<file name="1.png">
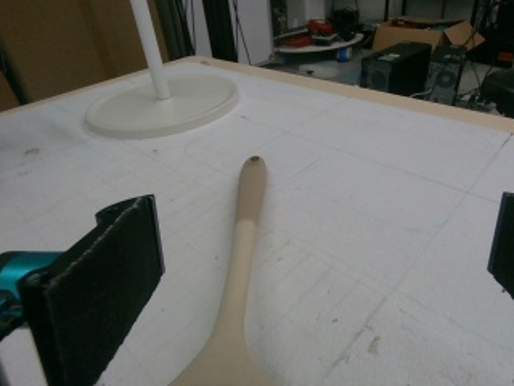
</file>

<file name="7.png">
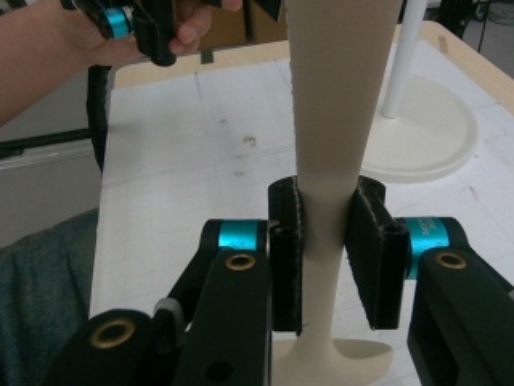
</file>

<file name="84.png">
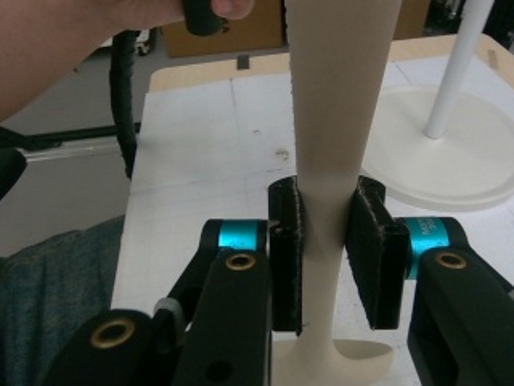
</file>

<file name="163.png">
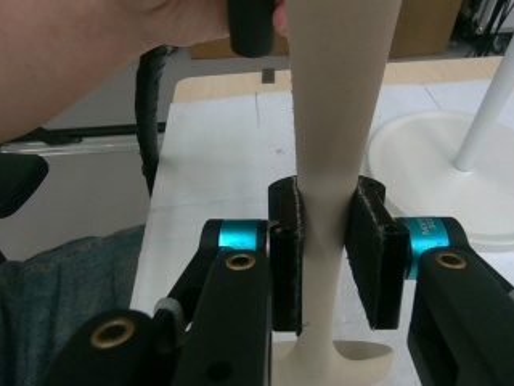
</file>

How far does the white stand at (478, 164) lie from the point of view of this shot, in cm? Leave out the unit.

37.0

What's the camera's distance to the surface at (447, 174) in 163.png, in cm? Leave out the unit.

36.4

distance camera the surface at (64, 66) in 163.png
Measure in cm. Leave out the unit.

25.2

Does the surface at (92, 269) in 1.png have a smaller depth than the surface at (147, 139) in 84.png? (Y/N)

Y.

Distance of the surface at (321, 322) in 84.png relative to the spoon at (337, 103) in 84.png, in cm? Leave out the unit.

11.7

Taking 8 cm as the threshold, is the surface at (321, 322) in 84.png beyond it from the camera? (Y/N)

Y.

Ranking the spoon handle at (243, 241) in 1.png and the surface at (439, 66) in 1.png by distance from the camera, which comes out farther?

surface at (439, 66) in 1.png

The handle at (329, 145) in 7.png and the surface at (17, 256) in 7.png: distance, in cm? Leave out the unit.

47.6

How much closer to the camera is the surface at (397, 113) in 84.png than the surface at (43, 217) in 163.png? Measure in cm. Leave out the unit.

81.2

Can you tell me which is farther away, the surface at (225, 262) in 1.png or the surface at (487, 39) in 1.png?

surface at (487, 39) in 1.png

